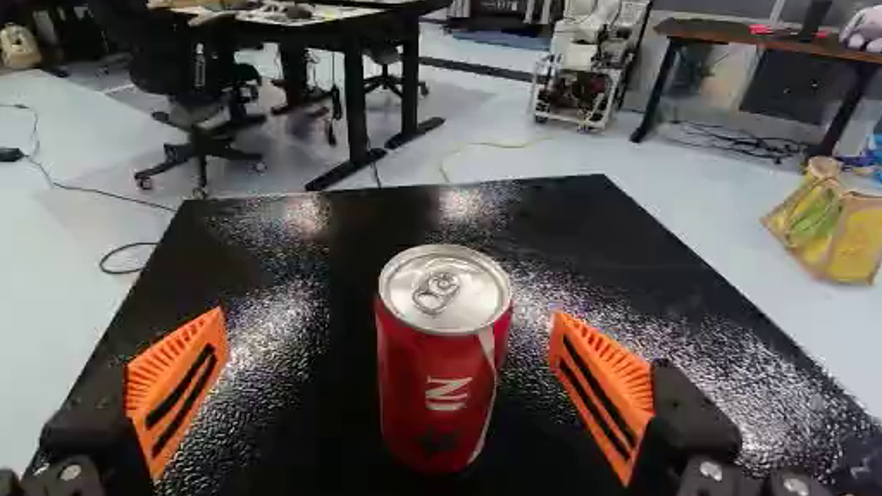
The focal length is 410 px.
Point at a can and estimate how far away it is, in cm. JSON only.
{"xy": [445, 295], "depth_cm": 16.7}
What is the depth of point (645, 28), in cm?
263.1
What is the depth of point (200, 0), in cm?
200.5
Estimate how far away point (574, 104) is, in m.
2.624
